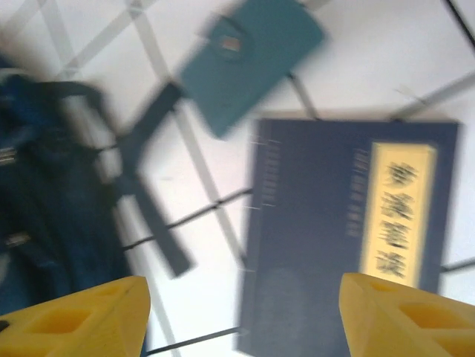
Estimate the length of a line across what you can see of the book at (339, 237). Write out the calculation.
Physical size ≈ 13.0 cm
Edge pixels: (248, 229), (444, 247)
Apparent size = √((444 - 248)² + (247 - 229)²) = 197 px
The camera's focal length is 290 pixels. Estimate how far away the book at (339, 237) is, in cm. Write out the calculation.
Distance from the camera = focal length · physical size / apparent size = 290 · 13.0 / 197 = 19.1 cm
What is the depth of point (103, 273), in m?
0.247
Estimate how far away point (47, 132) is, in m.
0.271
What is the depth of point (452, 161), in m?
0.172
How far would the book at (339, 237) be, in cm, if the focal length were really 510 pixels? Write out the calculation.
Distance from the camera = focal length · physical size / apparent size = 510 · 13.0 / 197 = 33.7 cm
